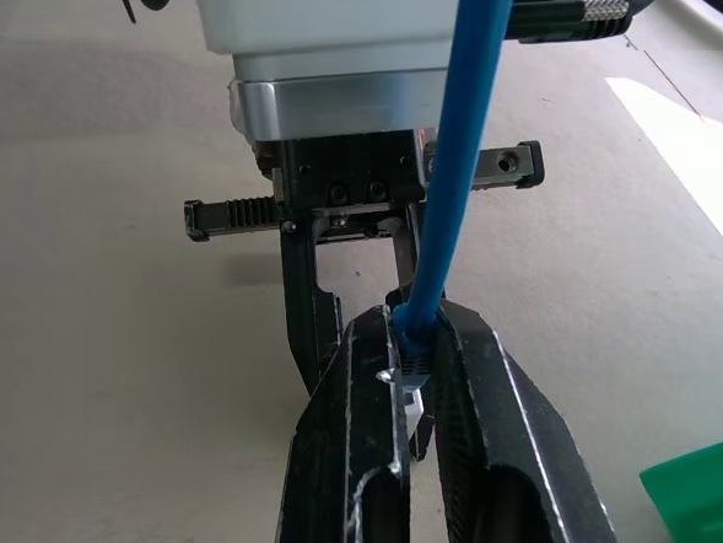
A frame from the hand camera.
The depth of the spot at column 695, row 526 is 11 cm.
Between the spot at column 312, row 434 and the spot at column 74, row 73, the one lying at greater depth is the spot at column 74, row 73.
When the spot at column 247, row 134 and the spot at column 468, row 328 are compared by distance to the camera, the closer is the spot at column 468, row 328.
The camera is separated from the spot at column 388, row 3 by 8 cm.
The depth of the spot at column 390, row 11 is 8 cm.
